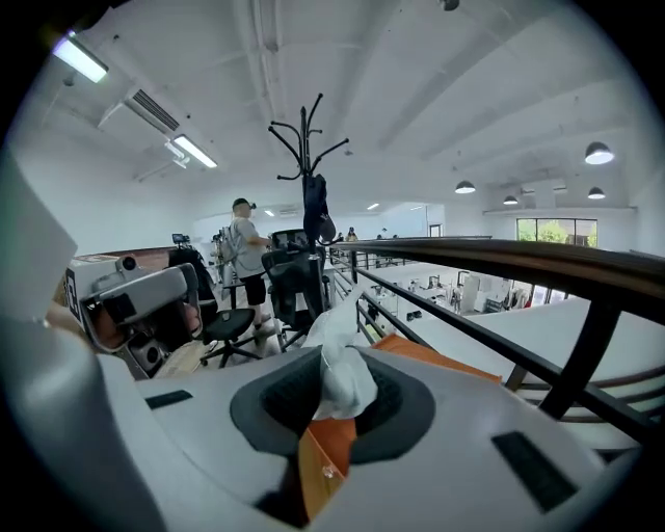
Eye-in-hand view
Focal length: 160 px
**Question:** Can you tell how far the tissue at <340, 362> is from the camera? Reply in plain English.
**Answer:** From the lens, the tissue at <340, 362> is about 3.7 inches away.

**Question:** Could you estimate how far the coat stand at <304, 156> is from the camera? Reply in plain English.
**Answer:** The distance from the camera to the coat stand at <304, 156> is 25.0 inches.

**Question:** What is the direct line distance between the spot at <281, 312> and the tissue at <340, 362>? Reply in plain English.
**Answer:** The vector from the spot at <281, 312> to the tissue at <340, 362> has a length of 54.7 inches.

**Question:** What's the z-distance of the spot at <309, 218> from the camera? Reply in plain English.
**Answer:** The z-distance from the camera to the spot at <309, 218> is 24.8 inches.

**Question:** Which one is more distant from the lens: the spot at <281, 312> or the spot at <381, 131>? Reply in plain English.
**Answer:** When the spot at <281, 312> and the spot at <381, 131> are compared by camera distance, the farther is the spot at <381, 131>.

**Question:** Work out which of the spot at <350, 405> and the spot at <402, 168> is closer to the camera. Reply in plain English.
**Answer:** The nearer to the camera, of the spot at <350, 405> and the spot at <402, 168>, is the spot at <350, 405>.

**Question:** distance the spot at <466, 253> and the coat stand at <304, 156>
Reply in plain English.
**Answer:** A straight line from the spot at <466, 253> to the coat stand at <304, 156> would be 29.2 inches long.

